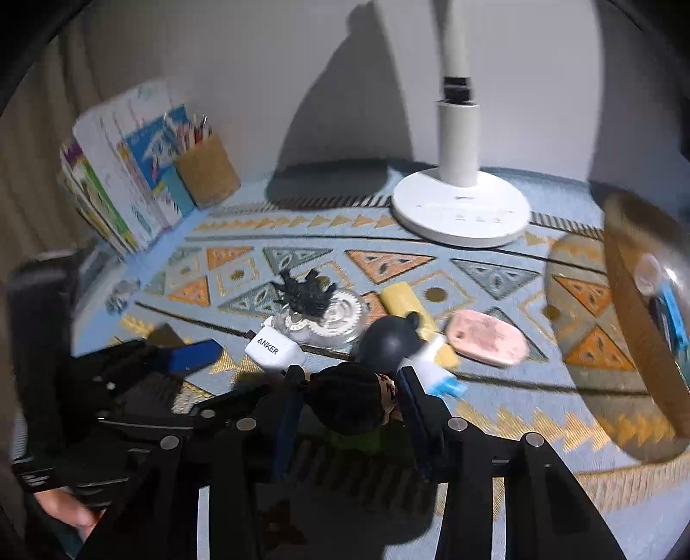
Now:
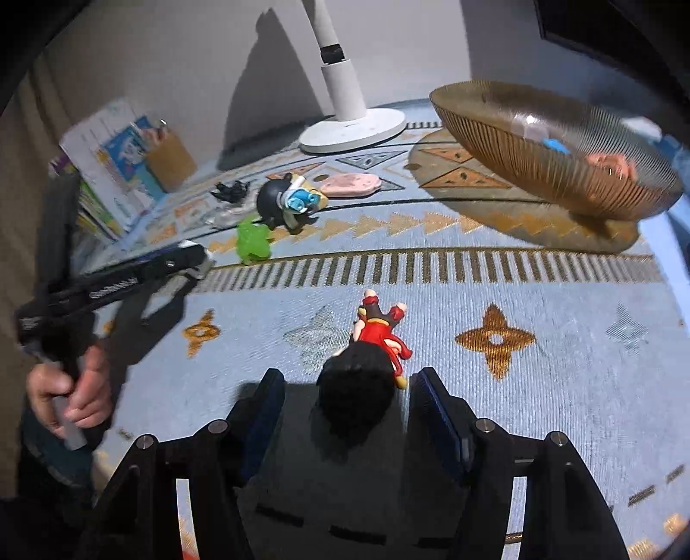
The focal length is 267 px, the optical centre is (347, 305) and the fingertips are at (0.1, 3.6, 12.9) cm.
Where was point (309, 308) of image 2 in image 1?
[431, 546]
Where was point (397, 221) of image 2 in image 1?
[540, 425]
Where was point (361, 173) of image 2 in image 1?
[499, 319]
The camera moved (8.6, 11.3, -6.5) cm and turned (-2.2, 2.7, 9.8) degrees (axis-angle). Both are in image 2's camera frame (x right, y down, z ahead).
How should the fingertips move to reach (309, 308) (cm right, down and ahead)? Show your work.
Match in image 1: (431, 546)
Lens distortion: too large to triangulate
Depth by eye ≈ 16.7 cm
Right of the camera = (x - centre x) * depth / focal length = (309 - 347) * 16.7 / 267 = -2.4 cm
Down from the camera = (y - centre y) * depth / focal length = (308 - 305) * 16.7 / 267 = 0.2 cm
From the fingertips = (right, down, depth) - fingertips = (-2.4, 0.2, 16.7) - (0.1, 3.6, 12.9) = (-2.5, -3.4, 3.8) cm
Between the fingers? no
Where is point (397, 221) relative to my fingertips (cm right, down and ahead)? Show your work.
Match in image 1: (540, 425)
Lens distortion: too large to triangulate
Depth by eye ≈ 19.3 cm
Right of the camera ≈ 3.8 cm
Down from the camera ≈ -6.4 cm
From the fingertips = (right, down, depth) - fingertips = (3.8, -6.4, 19.3) - (0.1, 3.6, 12.9) = (3.7, -10.0, 6.4) cm
Between the fingers? no
